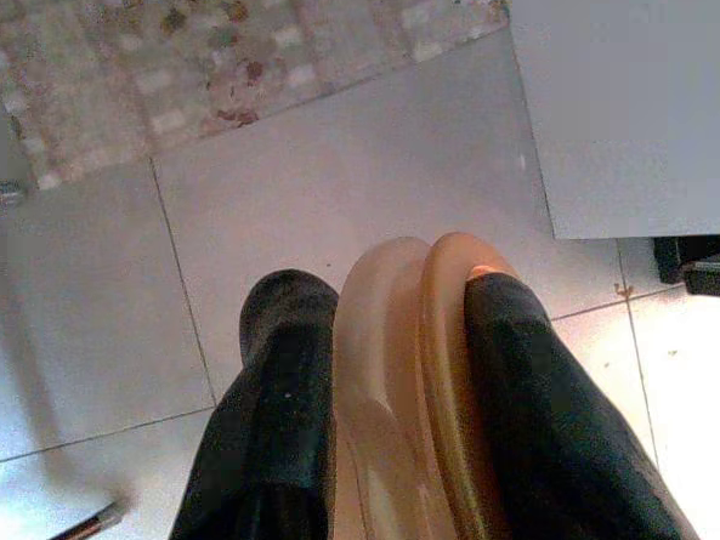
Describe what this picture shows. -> Two dark gripper fingers hold a pair of rounded, glossy objects, one pale and one orange-tan, above a light floor with a patterned mat and a white piece of furniture nearby.
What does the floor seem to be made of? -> Pale, smooth tiles
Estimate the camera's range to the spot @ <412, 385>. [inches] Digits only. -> 2.8
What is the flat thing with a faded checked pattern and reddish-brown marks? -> It looks like a patterned mat or rug lying on the floor.
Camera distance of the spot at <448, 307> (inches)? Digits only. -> 3.0
